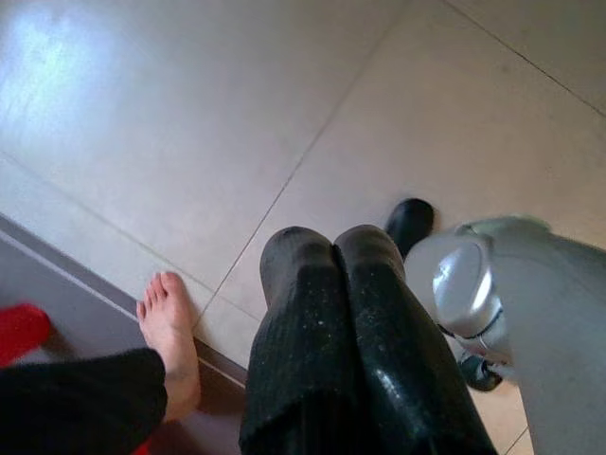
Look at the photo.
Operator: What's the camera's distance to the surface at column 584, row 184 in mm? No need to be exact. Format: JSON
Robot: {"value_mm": 591}
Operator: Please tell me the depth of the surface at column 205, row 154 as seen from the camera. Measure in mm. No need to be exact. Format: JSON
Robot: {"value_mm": 618}
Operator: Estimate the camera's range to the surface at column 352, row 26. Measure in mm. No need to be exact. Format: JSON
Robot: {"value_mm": 580}
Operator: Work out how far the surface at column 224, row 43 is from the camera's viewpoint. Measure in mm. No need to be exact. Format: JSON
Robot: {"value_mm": 592}
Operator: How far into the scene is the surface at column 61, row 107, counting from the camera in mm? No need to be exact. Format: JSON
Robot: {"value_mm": 631}
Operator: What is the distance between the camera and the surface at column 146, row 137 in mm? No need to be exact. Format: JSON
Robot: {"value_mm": 623}
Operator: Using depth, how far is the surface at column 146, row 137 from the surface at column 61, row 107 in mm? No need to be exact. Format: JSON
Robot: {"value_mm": 155}
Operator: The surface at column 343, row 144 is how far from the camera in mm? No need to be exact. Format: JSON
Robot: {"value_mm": 601}
